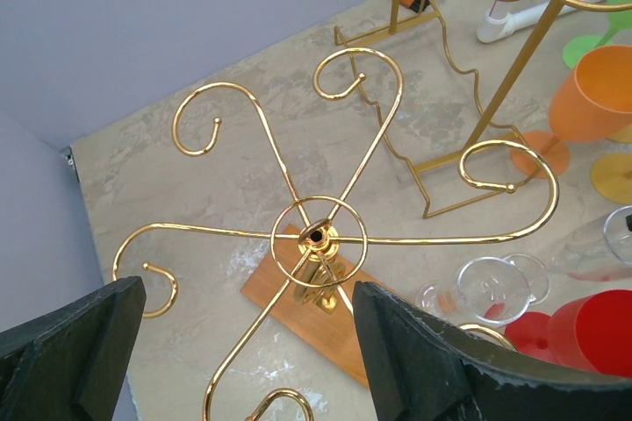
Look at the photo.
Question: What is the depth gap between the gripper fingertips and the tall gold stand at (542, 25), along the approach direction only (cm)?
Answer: 22.7

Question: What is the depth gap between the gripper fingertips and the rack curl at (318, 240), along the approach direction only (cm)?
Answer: 5.3

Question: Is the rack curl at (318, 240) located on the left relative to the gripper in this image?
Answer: No

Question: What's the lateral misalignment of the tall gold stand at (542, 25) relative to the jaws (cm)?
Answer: 22.9 right

